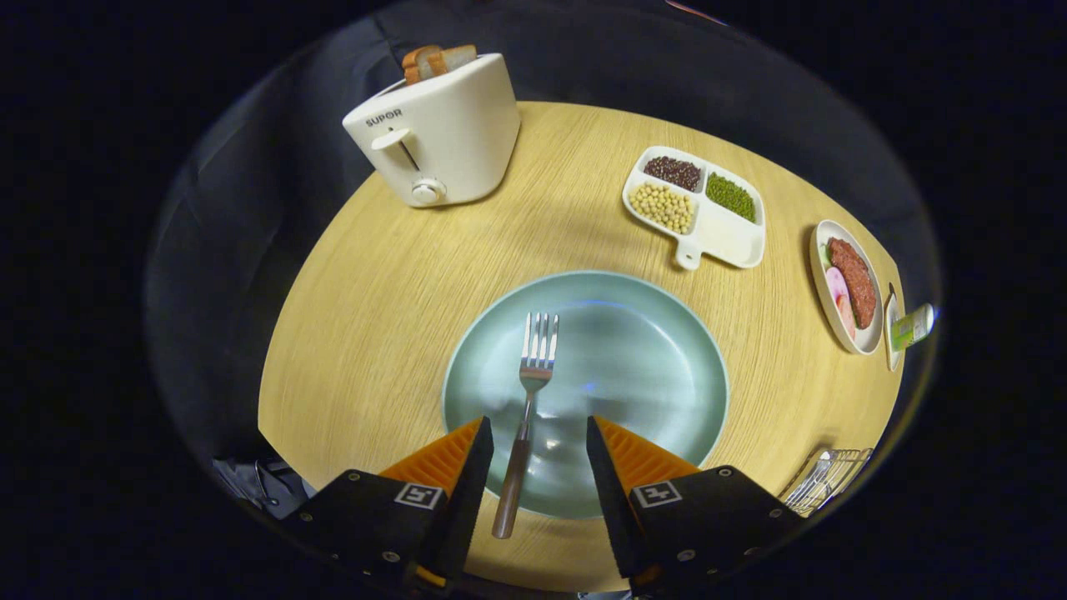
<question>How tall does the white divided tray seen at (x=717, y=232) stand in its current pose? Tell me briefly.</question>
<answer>The white divided tray seen at (x=717, y=232) stands 2.2 cm high.</answer>
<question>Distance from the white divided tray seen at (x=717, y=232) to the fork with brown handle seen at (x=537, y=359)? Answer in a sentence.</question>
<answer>The vector from the fork with brown handle seen at (x=537, y=359) to the white divided tray seen at (x=717, y=232) has a length of 23.0 cm.</answer>
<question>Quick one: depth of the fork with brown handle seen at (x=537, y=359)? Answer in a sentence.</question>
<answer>Along the camera's viewing axis, the fork with brown handle seen at (x=537, y=359) is 20.8 cm out.</answer>
